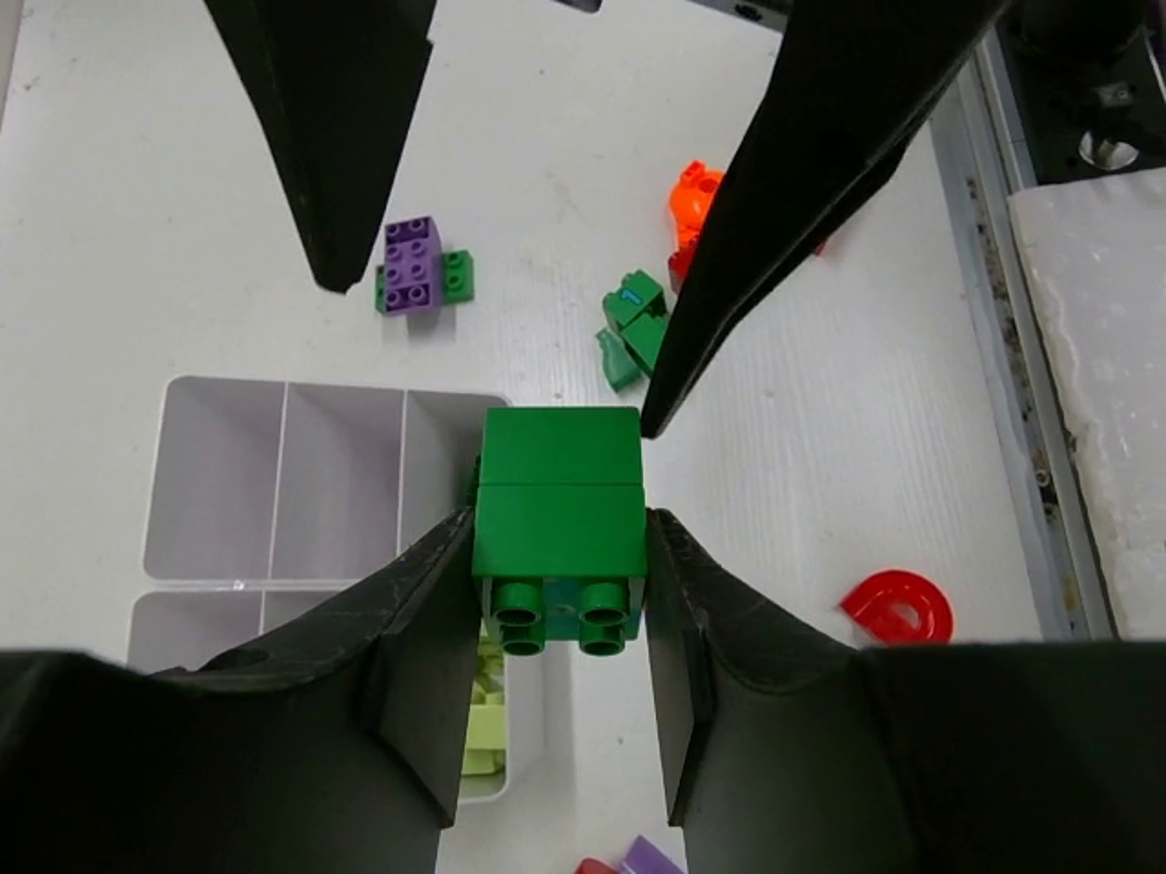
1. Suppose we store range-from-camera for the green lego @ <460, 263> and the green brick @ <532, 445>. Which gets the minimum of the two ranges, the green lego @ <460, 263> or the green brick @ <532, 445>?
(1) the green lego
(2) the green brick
(2) the green brick
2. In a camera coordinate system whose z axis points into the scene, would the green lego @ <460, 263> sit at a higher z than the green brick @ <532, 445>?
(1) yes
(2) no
(1) yes
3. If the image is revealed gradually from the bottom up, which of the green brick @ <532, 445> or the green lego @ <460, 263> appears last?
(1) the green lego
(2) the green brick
(1) the green lego
